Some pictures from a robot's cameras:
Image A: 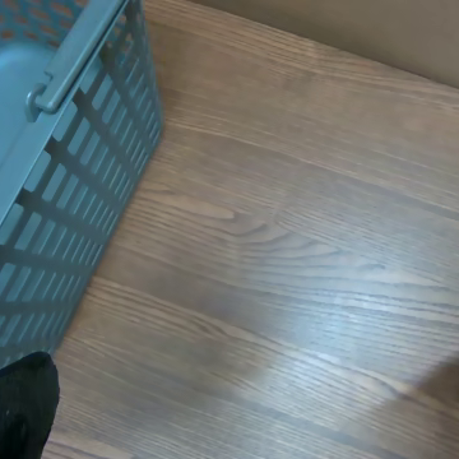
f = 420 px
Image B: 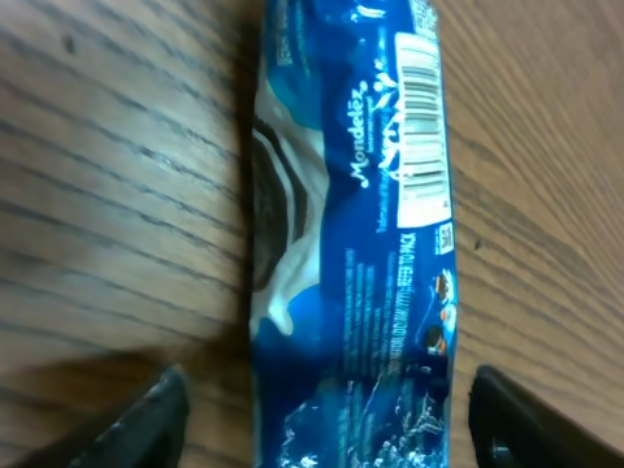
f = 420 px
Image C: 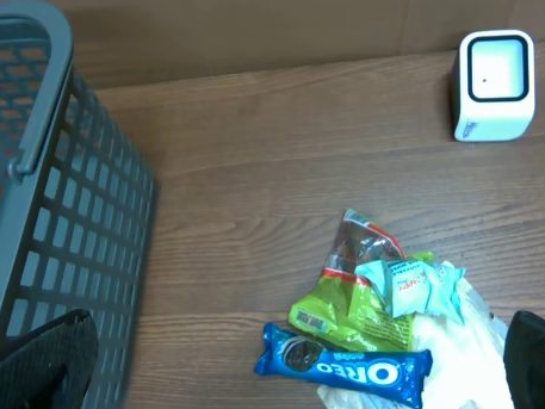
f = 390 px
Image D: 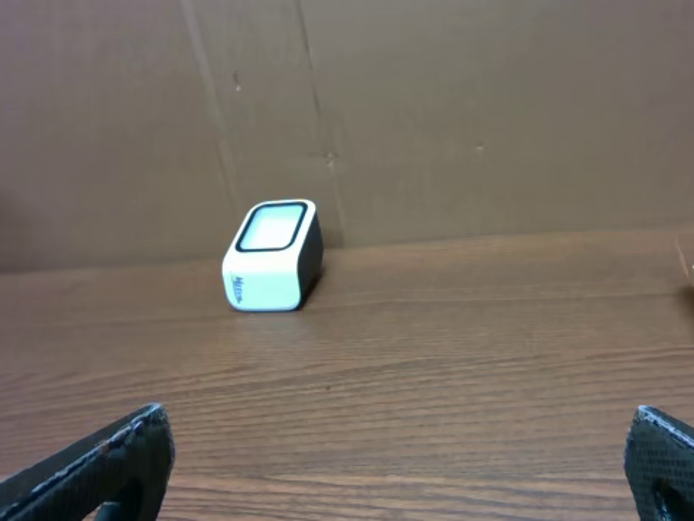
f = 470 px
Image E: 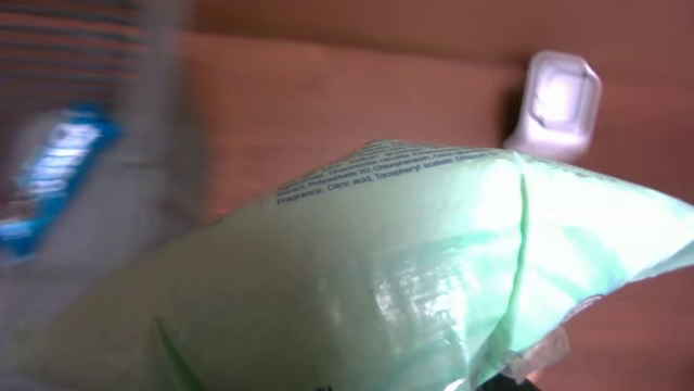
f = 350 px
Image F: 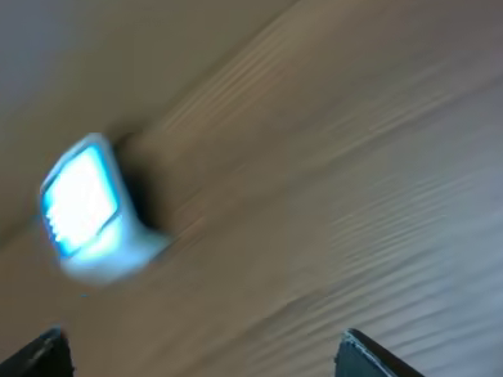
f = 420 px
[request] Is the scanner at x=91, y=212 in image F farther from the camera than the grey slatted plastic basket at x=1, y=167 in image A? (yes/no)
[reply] Yes
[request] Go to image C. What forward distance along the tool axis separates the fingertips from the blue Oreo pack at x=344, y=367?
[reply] ~21.3 cm
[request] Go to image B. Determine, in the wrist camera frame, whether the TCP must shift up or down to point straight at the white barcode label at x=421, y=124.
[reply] Up
